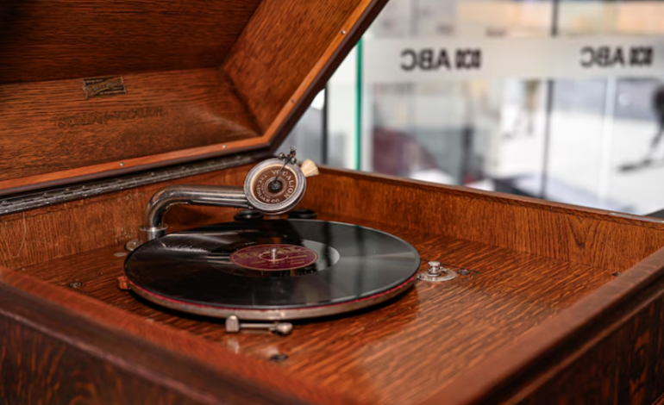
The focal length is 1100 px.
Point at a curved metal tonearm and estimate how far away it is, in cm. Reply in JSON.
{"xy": [185, 198], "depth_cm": 104.9}
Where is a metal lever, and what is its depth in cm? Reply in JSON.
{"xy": [270, 327], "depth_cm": 86.7}
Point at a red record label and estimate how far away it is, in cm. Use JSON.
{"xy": [274, 257], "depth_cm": 98.9}
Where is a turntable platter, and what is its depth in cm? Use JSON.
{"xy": [272, 269], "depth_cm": 96.1}
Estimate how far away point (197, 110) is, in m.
1.198
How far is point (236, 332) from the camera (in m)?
0.866
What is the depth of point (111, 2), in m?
0.985
